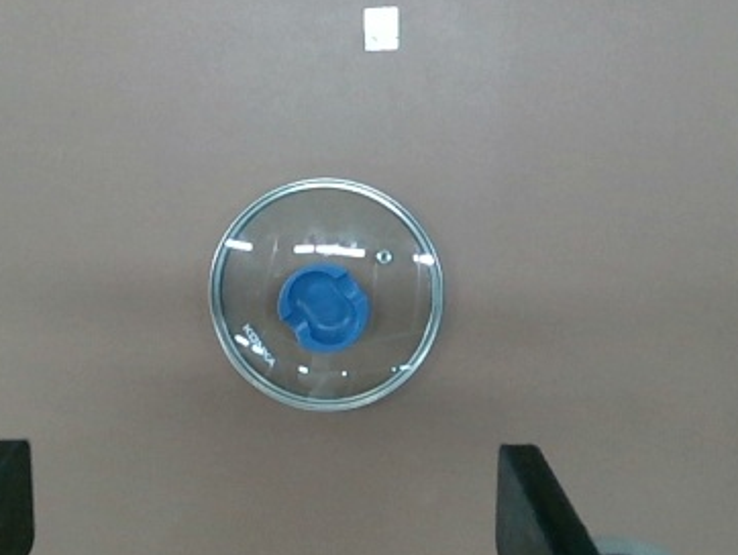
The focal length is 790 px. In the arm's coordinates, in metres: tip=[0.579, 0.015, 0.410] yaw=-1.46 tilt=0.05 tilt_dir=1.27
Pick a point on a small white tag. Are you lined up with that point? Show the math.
Small white tag: pixel (380, 31)
Where the gripper would land: (334, 207)
Offset right in the picture ≈ 0.036 m
Offset up in the picture ≈ 0.126 m
Picture right, in the arm's axes = (cos(yaw), sin(yaw)) = (cos(-1.46), sin(-1.46)) = (0.111, -0.994)
Picture up, in the arm's axes = (-sin(yaw), cos(yaw)) = (0.994, 0.111)
Move = offset right × picture right + offset up × picture up = 0.036 × (0.111, -0.994) + 0.126 × (0.994, 0.111) = (0.129, -0.022) m
New position = tip + move = (0.579, 0.015) + (0.129, -0.022) = (0.708, -0.007) m
Length of the move = √(0.129² + (-0.022)²) = 0.131 m
Lined up (within 0.02 m)? 0.131 ≥ 0.02, so no
